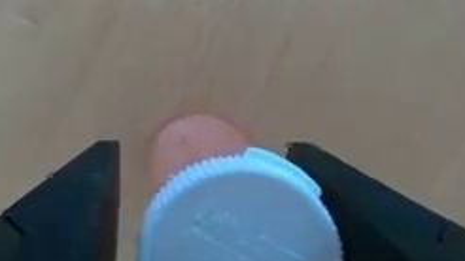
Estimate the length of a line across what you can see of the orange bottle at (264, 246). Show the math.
Actual size ~ 2.6 cm
Edge pixels: (140, 227), (341, 258)
Apparent size = sqrt((341 - 140)**2 + (258 - 227)**2) = 203 px
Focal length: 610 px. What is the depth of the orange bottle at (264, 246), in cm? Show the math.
Depth = focal length * actual size / apparent size = 610 * 2.6 / 203 = 7.8 cm
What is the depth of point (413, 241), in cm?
7.0
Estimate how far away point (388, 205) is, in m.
0.080
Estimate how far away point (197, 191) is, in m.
0.076
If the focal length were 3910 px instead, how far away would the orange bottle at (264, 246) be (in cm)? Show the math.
Depth = focal length * actual size / apparent size = 3910 * 2.6 / 203 = 50.1 cm
